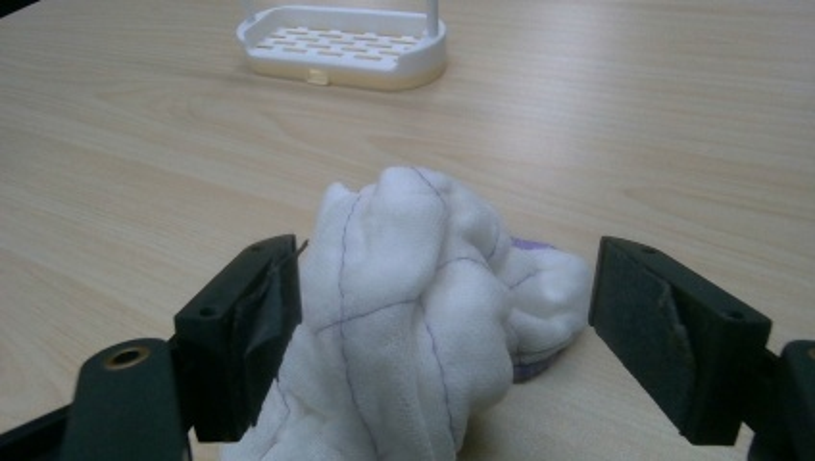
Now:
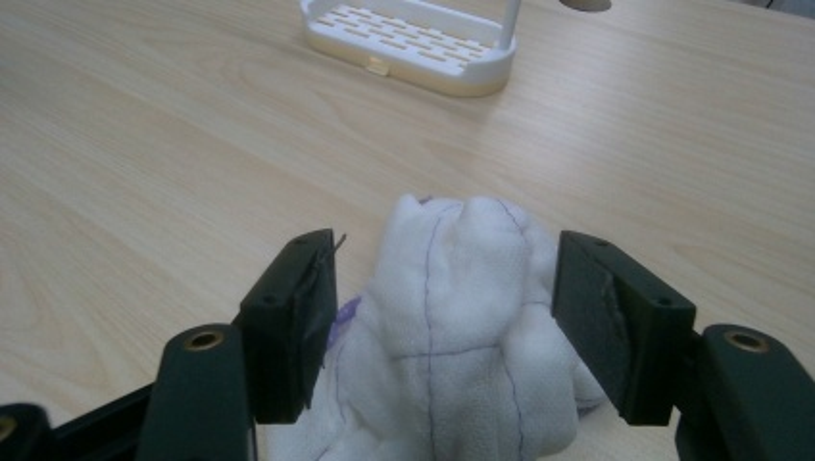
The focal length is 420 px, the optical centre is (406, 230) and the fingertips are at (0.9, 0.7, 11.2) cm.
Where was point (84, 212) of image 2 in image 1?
[44, 262]
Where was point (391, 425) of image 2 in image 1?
[326, 403]
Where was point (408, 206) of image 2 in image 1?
[335, 193]
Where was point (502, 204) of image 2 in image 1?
[417, 171]
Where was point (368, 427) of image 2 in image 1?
[313, 412]
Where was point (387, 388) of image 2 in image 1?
[315, 366]
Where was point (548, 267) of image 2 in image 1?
[476, 226]
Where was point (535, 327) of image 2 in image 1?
[458, 281]
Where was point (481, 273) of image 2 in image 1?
[392, 236]
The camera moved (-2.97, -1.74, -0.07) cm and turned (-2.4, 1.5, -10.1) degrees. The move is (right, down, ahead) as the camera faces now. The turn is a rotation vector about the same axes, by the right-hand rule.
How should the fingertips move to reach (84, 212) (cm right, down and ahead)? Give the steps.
Match in image 1: (44, 262)
Lens distortion: small
With the camera's turn undone = (44, 262) rotated by (2.4, -1.5, 10.1) degrees = (26, 179)
Parallax in x = 26 − 84 = -58 px
Pixels from centre = 26 − 406 = -380 px
Depth = (focal length × move right − pixels from centre × move ahead) ÷ parallax = (420 × (-2.97) − (-380) × (-0.07)) ÷ (-58) = (-1247.4 − 26.6) ÷ (-58) = -1274 ÷ (-58) = 22.0 cm
Right of the camera ≈ -17.0 cm
Down from the camera ≈ -0.9 cm
From the fingertips = (right, down, depth) − fingertips = (-17.0, -0.9, 22.0) − (0.9, 0.7, 11.2) = (-17.9, -1.6, 10.8) cm
Between the fingers? no
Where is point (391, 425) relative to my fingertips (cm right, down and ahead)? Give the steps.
Match in image 1: (326, 403)
Lens distortion: small
With the camera's turn undone = (326, 403) rotated by (2.4, -1.5, 10.1) degrees = (289, 366)
Parallax in x = 289 − 391 = -102 px
Pixels from centre = 289 − 406 = -117 px
Depth = (focal length × move right − pixels from centre × move ahead) ÷ parallax = (420 × (-2.97) − (-117) × (-0.07)) ÷ (-102) = (-1247.4 − 8.19) ÷ (-102) = -1255.59 ÷ (-102) = 12.3 cm
Right of the camera = (x − centre x) × depth ÷ focal length = (391 − 406) × 12.3 ÷ 420 = -0.4 cm
Down from the camera = (y − centre y) × depth ÷ focal length = (425 − 230) × 12.3 ÷ 420 = 5.7 cm
From the fingertips = (right, down, depth) − fingertips = (-0.4, 5.7, 12.3) − (0.9, 0.7, 11.2) = (-1.3, 5.0, 1.1) cm
Between the fingers? no
